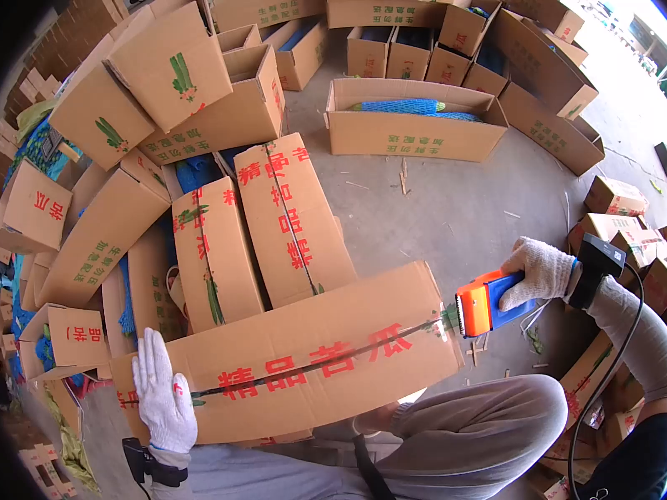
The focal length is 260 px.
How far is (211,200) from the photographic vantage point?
1.521 feet

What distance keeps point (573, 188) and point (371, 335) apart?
3.592ft

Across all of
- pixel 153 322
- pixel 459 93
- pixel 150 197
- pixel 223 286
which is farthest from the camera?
pixel 459 93

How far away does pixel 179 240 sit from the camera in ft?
1.479

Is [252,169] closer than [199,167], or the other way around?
[252,169]

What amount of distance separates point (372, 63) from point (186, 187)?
2.603 feet

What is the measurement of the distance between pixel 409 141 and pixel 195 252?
639 mm

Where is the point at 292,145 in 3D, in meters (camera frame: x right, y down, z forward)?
(-0.088, -0.217, 0.499)

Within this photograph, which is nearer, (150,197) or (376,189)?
(150,197)

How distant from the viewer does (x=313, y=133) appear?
0.822m

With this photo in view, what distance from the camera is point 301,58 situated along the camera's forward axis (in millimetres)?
752

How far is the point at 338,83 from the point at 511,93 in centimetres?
67.1

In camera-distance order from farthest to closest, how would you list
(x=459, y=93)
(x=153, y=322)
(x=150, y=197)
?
(x=459, y=93) > (x=153, y=322) > (x=150, y=197)

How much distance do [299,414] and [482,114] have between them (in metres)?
0.936

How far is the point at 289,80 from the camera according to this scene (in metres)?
0.810

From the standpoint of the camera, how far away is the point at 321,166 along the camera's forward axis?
77.3 centimetres

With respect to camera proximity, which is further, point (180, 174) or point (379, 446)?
point (180, 174)

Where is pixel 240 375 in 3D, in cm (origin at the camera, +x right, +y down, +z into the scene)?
(-11.0, 14.3, 25.7)

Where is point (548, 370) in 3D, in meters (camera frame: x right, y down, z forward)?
(0.679, 0.387, 0.530)

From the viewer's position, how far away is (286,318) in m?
0.285

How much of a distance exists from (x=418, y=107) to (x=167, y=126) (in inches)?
26.47

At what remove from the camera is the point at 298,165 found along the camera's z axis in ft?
1.591

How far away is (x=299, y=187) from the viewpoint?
0.470 meters
